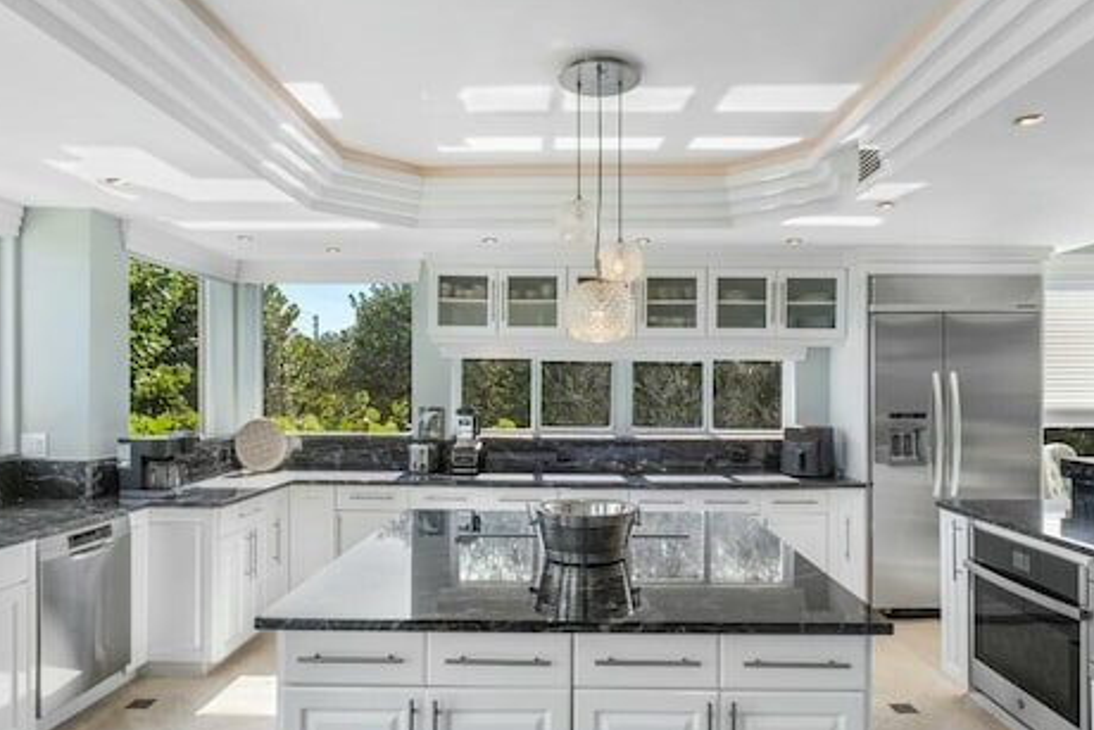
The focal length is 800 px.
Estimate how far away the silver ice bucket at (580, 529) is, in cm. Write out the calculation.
Opposite edges: (534, 518), (639, 518)
Physical size ≈ 31.1 cm
Size in the image = 639 - 534 = 105 px
Distance from the camera = focal length * physical size / size in the image = 800 * 31.1 / 105 = 237.0 cm
